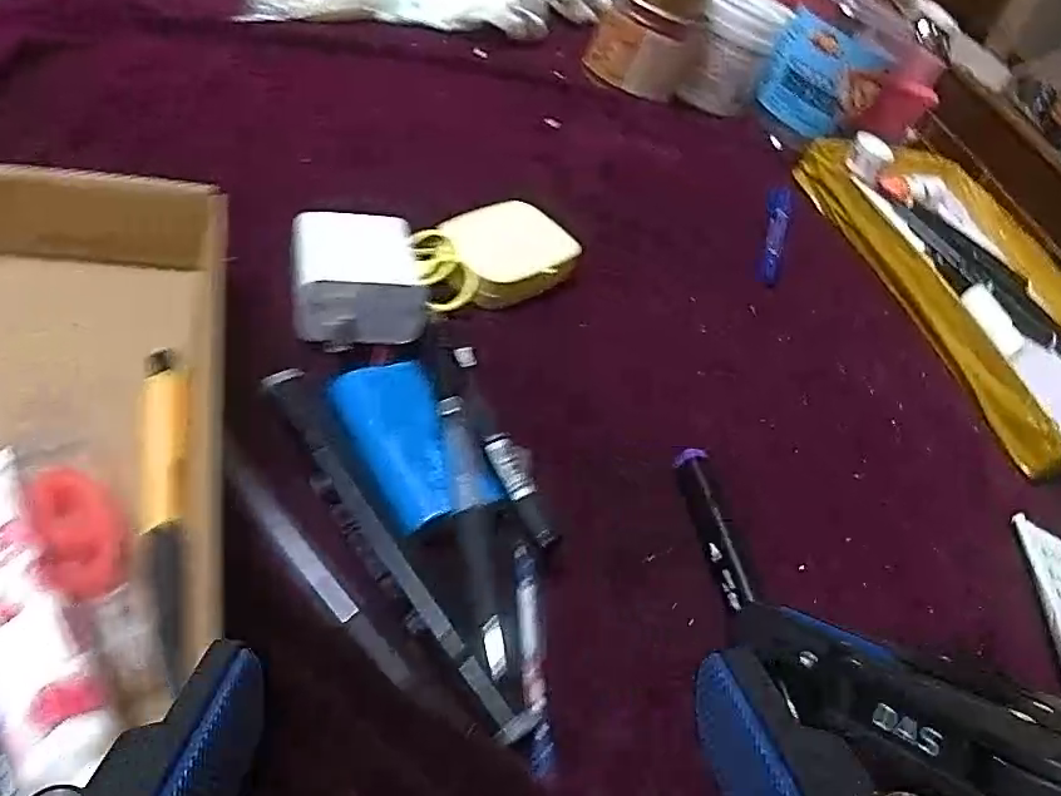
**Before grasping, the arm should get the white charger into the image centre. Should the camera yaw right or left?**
Left.

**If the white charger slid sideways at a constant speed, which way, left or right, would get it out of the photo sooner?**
Left.

